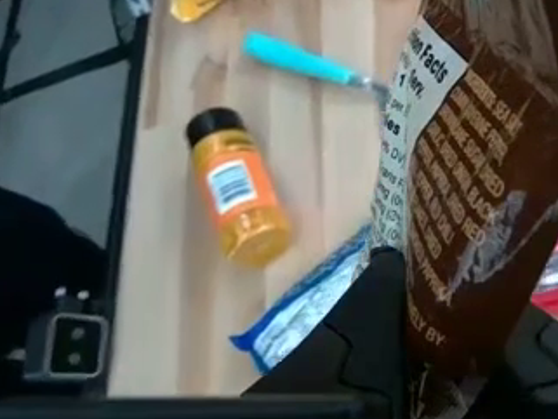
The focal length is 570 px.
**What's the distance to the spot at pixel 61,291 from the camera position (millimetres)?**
454 millimetres.

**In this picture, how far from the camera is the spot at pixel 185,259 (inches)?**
17.7 inches.

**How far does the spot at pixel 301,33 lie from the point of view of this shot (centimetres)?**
44.7 centimetres.

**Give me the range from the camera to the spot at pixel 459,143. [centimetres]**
7.3 centimetres.

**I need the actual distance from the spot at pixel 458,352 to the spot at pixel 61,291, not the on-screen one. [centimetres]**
42.4 centimetres.

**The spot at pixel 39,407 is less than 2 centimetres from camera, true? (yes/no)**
No.

